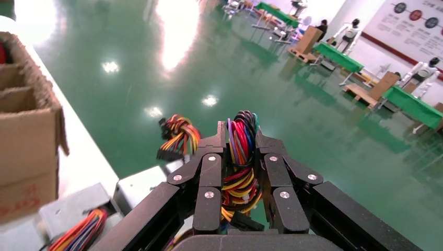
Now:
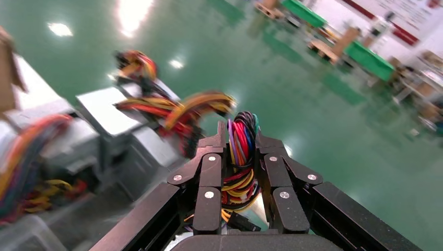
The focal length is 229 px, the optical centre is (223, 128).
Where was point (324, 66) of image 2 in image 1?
[360, 110]
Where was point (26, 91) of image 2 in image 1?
[67, 154]
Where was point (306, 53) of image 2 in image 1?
[341, 96]
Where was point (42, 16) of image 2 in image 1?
[95, 60]
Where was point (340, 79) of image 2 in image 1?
[379, 124]
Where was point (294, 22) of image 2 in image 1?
[328, 65]
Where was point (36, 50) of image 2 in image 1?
[86, 89]
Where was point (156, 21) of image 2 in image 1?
[194, 63]
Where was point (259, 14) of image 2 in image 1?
[292, 58]
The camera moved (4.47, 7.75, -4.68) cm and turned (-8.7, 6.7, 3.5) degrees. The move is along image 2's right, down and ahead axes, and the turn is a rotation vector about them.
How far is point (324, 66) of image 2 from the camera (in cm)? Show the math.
Match in image 1: (360, 110)
Lens distortion: small
Without the rotation = (360, 110) rotated by (8.7, -6.7, -3.5) degrees = (326, 69)
Parallax in y = 69 - 66 = 3 px, too small to triangulate
Estimated depth: about 488.8 cm
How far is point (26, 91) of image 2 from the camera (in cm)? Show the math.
Match in image 1: (67, 154)
Lens distortion: small
Without the rotation = (67, 154) rotated by (8.7, -6.7, -3.5) degrees = (27, 131)
Parallax in y = 131 - 91 = 40 px
Pixels from centre = 131 - 128 = 3 px
Depth = (focal length * move down - pixels from centre * move ahead) / parallax = (229 * 7.75 - 3 * (-4.68)) / 40 = (1774.75 - (-14.04)) / 40 = 1788.79 / 40 = 44.7 cm
